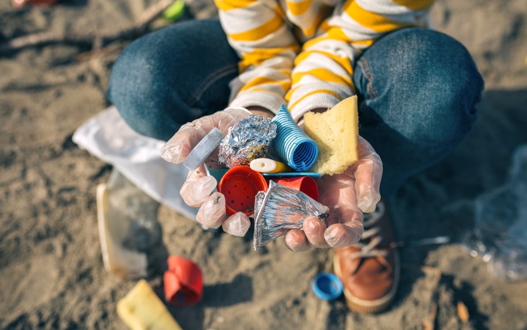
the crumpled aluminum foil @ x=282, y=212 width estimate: 59 mm
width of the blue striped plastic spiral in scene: 34 mm
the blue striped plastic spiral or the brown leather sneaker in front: the blue striped plastic spiral
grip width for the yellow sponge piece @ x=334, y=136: 51 mm
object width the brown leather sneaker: 93 mm
